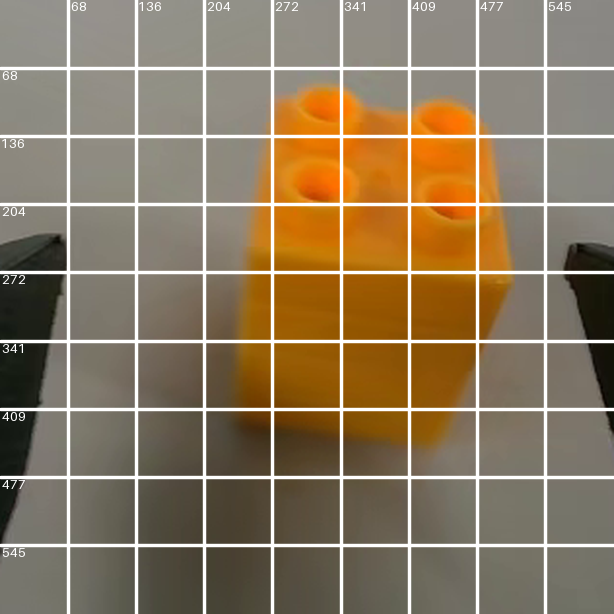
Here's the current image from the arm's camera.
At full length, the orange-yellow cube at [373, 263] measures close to 5.3cm.
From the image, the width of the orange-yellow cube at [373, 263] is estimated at 3.5cm.
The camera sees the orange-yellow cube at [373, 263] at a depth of 10.0cm.
